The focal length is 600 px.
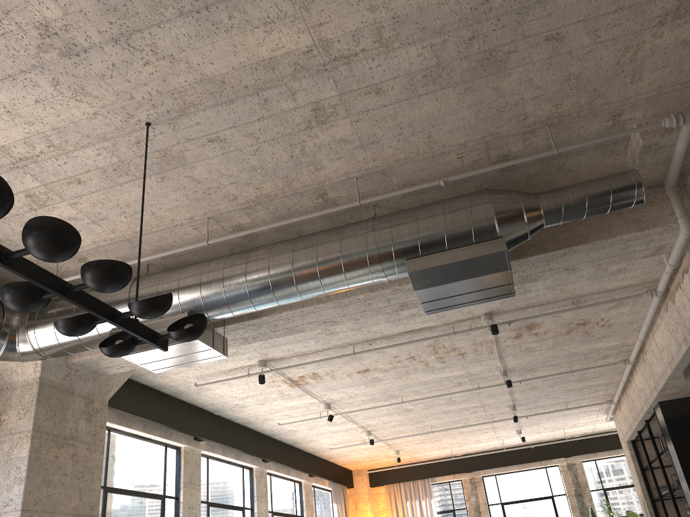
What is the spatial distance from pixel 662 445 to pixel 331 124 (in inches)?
326

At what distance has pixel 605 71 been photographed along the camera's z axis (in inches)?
136

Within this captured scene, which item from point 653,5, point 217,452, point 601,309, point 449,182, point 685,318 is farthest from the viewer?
point 217,452

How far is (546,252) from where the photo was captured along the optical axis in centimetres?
439

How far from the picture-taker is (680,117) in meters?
3.56

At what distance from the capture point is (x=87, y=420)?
5494 mm

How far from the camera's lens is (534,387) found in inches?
363

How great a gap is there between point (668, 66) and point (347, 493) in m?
12.5

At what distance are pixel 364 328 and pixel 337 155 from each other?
110 inches

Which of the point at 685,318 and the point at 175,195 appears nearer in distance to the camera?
the point at 175,195

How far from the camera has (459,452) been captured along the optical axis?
13.7 metres

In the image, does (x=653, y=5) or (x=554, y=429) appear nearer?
(x=653, y=5)

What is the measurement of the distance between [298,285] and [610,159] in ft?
7.85

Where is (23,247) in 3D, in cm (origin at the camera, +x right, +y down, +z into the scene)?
(-239, -8, 445)

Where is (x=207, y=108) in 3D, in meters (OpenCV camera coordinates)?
(-0.77, -0.85, 3.38)

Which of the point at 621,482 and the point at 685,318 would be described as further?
the point at 621,482

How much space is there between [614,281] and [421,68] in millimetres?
3623

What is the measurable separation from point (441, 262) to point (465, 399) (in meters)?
6.05

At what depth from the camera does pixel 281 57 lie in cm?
311

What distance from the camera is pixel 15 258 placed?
2.15 metres

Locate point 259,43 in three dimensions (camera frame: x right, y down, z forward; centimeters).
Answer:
(-43, -109, 301)

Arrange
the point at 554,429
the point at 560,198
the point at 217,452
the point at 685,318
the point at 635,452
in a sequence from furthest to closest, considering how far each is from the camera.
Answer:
the point at 554,429
the point at 635,452
the point at 217,452
the point at 685,318
the point at 560,198

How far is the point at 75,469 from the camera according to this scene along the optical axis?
5.21 m
